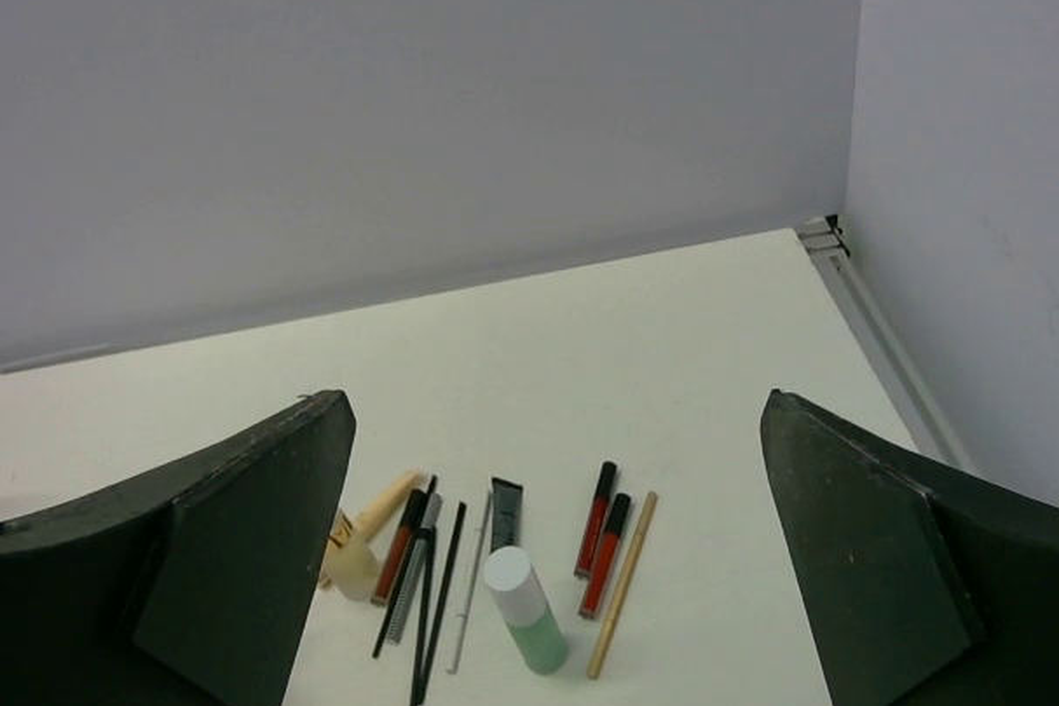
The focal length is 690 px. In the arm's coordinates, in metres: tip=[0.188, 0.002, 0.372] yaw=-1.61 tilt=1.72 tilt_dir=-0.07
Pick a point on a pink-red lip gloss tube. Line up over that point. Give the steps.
Pink-red lip gloss tube: pixel (602, 494)
Spot straight below the gripper: below the picture
Gap right in the picture ≈ -0.037 m
Gap up in the picture ≈ 0.234 m
Picture right, in the arm's axes = (cos(yaw), sin(yaw)) = (cos(-1.61), sin(-1.61)) = (-0.039, -0.999)
Picture up, in the arm's axes = (-sin(yaw), cos(yaw)) = (0.999, -0.039)
Move = gap right * picture right + gap up * picture up = -0.037 * (-0.039, -0.999) + 0.234 * (0.999, -0.039) = (0.235, 0.028) m
New position = tip + move = (0.188, 0.002) + (0.235, 0.028) = (0.423, 0.030) m
Distance to move = sqrt(0.235^2 + 0.028^2) = 0.237 m
Already lined up (within 0.02 m)? 0.237 >= 0.02, so no
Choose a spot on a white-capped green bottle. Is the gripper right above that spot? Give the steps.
White-capped green bottle: pixel (510, 574)
Spot straight below the gripper: below the picture
Gap right in the picture ≈ -0.081 m
Gap up in the picture ≈ 0.109 m
Picture right, in the arm's axes = (cos(yaw), sin(yaw)) = (cos(-1.61), sin(-1.61)) = (-0.039, -0.999)
Picture up, in the arm's axes = (-sin(yaw), cos(yaw)) = (0.999, -0.039)
Move = gap right * picture right + gap up * picture up = -0.081 * (-0.039, -0.999) + 0.109 * (0.999, -0.039) = (0.112, 0.077) m
New position = tip + move = (0.188, 0.002) + (0.112, 0.077) = (0.300, 0.079) m
Distance to move = sqrt(0.112^2 + 0.077^2) = 0.136 m
Lined up (within 0.02 m)? 0.136 >= 0.02, so no
